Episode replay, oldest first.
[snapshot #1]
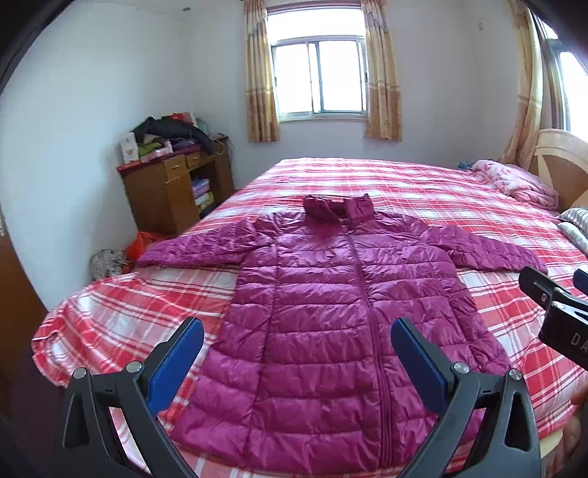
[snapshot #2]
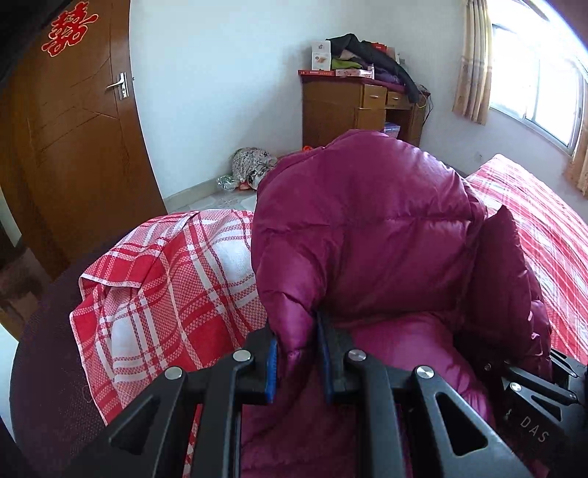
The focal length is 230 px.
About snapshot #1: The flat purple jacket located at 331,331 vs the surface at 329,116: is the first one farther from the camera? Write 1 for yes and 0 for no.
0
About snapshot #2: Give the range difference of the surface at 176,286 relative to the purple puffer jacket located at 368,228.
Along the optical axis, the surface at 176,286 lies beyond the purple puffer jacket located at 368,228 by 0.07 meters.
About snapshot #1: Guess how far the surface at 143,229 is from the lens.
The z-distance from the camera to the surface at 143,229 is 1.76 meters.
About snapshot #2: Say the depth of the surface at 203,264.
The camera is separated from the surface at 203,264 by 0.20 meters.
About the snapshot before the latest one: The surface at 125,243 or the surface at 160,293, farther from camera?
Of the two, the surface at 125,243 and the surface at 160,293, the farther is the surface at 125,243.
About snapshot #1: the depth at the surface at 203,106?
The surface at 203,106 is at a depth of 2.08 meters.
